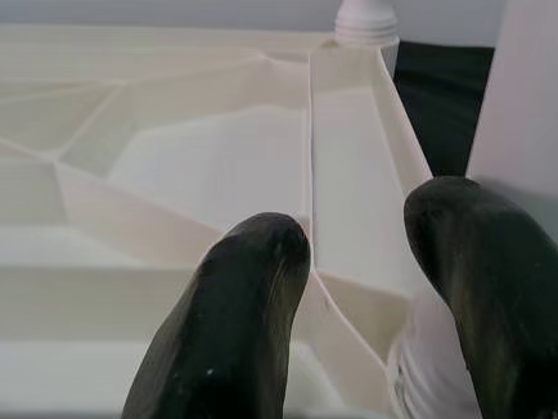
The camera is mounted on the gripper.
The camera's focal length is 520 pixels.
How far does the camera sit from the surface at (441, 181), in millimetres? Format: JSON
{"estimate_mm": 95}
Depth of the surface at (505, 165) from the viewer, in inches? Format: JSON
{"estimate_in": 3.5}
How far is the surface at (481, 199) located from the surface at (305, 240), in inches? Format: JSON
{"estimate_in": 1.4}
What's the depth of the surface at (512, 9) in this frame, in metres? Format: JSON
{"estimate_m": 0.083}
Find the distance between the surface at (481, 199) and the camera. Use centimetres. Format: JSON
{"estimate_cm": 8.0}
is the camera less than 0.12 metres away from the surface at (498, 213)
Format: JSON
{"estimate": true}
